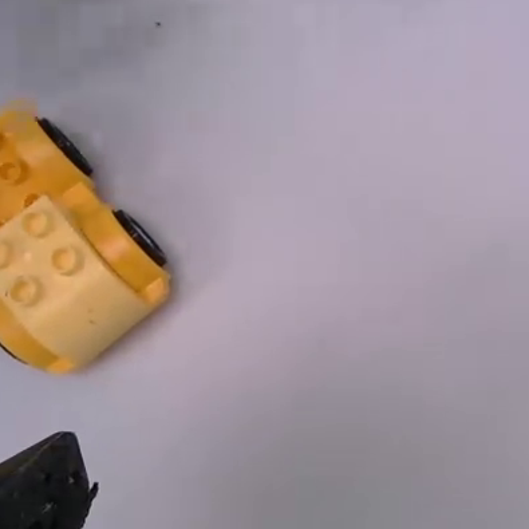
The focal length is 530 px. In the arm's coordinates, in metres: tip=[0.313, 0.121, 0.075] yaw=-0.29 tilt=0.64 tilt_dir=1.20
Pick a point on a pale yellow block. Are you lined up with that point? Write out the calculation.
Pale yellow block: pixel (38, 261)
Spot straight below the gripper: (327, 410)
Error right in the picture: about -0.096 m
Error up in the picture: about 0.051 m
Picture right, in the arm's axes = (cos(yaw), sin(yaw)) = (cos(-0.29), sin(-0.29)) = (0.958, -0.286)
Picture up, in the arm's axes = (-sin(yaw), cos(yaw)) = (0.286, 0.958)
Move = error right * picture right + error up * picture up = -0.096 * (0.958, -0.286) + 0.051 * (0.286, 0.958) = (-0.077, 0.076) m
Target = tip + move = (0.313, 0.121) + (-0.077, 0.076) = (0.236, 0.197) m
Distance to move = sqrt((-0.077)^2 + 0.076^2) = 0.108 m
Lined up (within 0.02 m)? 0.108 >= 0.02, so no
